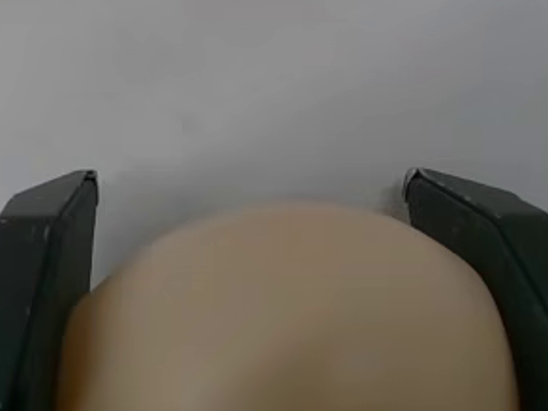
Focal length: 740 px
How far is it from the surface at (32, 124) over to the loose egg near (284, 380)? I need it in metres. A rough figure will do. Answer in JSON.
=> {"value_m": 0.06}
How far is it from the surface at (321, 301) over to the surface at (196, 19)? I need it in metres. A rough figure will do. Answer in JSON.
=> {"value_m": 0.06}
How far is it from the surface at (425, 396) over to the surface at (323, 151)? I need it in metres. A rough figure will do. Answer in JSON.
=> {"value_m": 0.04}
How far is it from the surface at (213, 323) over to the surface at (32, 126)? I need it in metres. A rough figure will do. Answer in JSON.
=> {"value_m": 0.05}
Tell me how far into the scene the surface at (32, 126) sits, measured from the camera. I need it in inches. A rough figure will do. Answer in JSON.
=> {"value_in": 4}
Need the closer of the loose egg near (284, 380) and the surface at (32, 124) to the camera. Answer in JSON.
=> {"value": "loose egg near (284, 380)"}
